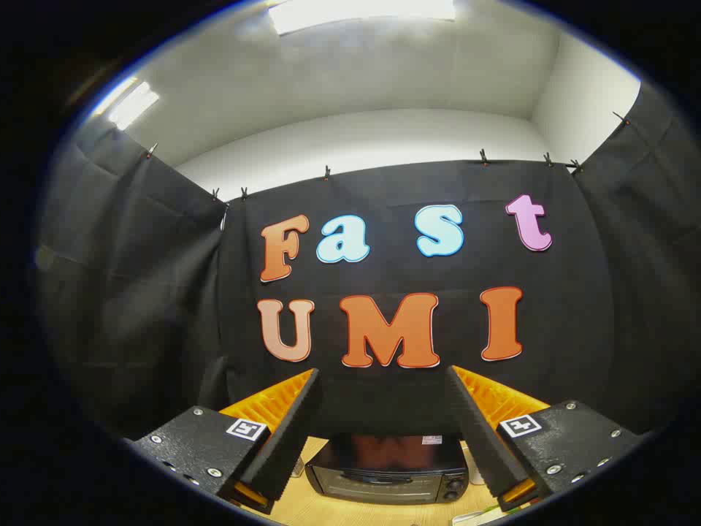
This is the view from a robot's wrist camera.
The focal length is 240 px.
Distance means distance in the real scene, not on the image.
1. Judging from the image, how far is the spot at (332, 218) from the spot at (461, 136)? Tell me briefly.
Just about 158.5 centimeters.
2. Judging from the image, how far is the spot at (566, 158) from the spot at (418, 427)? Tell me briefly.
Just about 256.3 centimeters.
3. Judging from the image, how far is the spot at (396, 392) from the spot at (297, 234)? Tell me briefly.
Just about 79.2 centimeters.
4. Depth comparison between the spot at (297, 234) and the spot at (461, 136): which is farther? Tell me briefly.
The spot at (461, 136), by depth.
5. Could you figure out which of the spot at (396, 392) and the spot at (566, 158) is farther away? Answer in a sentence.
The spot at (566, 158), it's more distant.
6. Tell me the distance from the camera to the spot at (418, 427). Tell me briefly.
Depth: 59.1 centimeters.
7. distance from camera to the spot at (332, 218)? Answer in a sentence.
It's 96.7 centimeters away.
